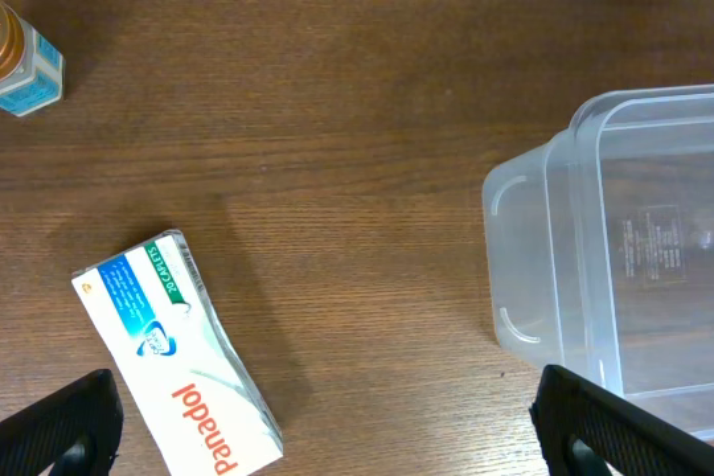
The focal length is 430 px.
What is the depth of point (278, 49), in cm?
24.0
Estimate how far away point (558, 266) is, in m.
0.19
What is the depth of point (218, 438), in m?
0.20
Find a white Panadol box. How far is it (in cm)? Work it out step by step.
Location: (205, 411)
Edge pixels: (130, 390), (228, 341)
Apparent span = sqrt((228 - 130)^2 + (390 - 341)^2) = 110 px
True span ≈ 4.7 cm
Distance = focal length * true span / apparent span = 430 * 4.7 / 110 = 18.4 cm
